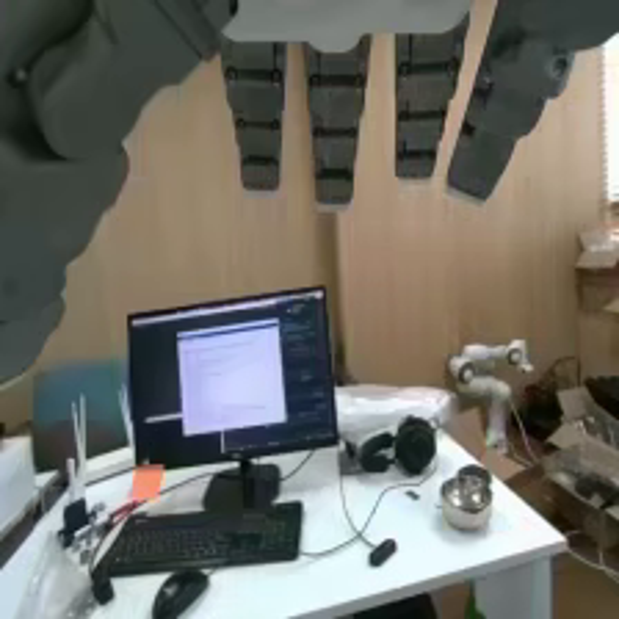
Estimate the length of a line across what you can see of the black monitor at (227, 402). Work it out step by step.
True span ≈ 53.3 cm
Opposite edges: (134, 412), (332, 391)
Apparent span = √((332 - 134)² + (412 - 391)²) = 199 px
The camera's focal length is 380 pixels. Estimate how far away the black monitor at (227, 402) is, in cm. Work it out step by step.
Depth = focal length · true span / apparent span = 380 · 53.3 / 199 = 101.8 cm
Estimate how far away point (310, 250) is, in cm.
275.8
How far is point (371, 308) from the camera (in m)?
2.645
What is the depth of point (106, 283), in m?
2.604
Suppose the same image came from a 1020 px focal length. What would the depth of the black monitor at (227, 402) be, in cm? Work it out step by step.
Depth = focal length · true span / apparent span = 1020 · 53.3 / 199 = 273.2 cm
